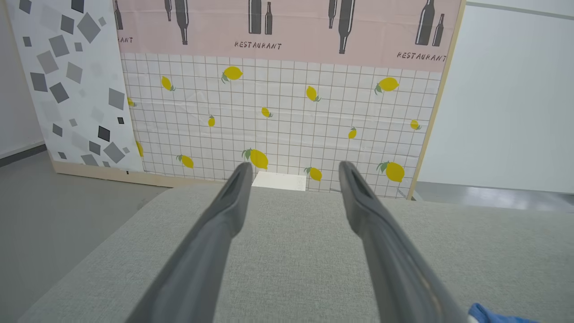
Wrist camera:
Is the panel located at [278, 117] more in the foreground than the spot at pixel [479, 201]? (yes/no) yes
